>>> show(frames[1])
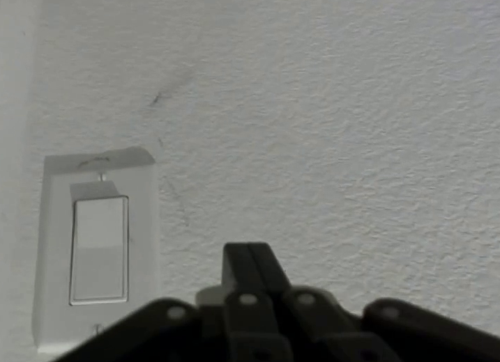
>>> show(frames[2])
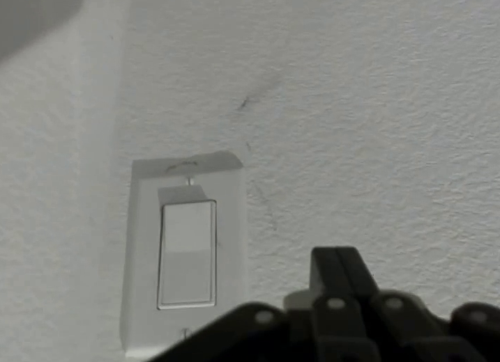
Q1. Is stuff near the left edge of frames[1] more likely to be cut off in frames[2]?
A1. No.

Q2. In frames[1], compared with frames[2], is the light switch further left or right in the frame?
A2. Left.

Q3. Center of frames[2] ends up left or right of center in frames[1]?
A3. Left.

